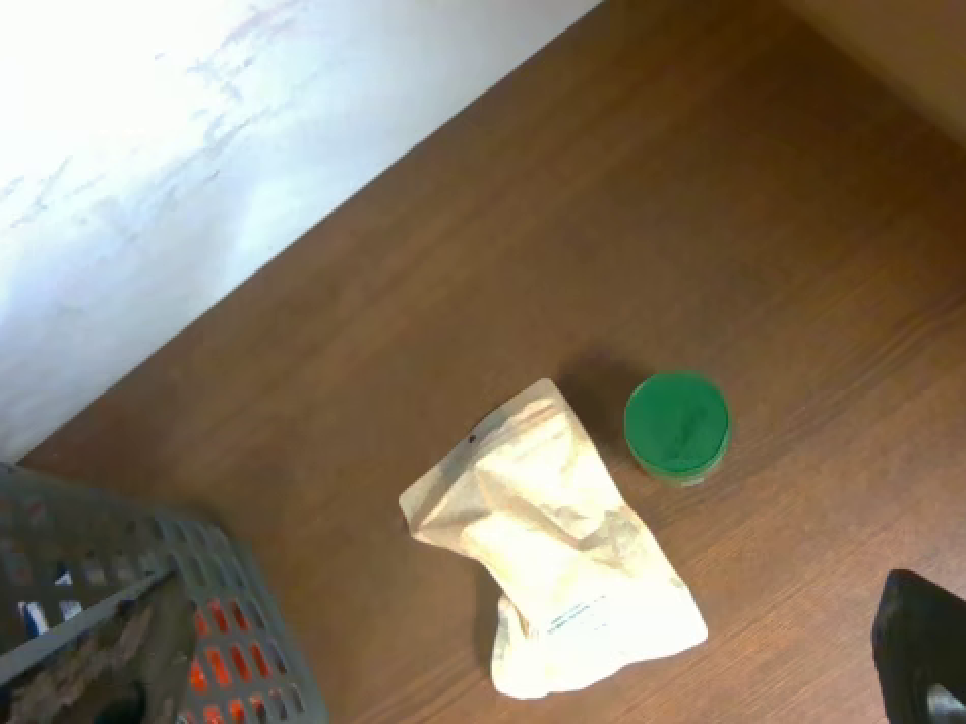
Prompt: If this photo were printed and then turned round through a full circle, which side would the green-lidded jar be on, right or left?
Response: right

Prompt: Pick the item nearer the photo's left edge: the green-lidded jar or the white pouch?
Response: the white pouch

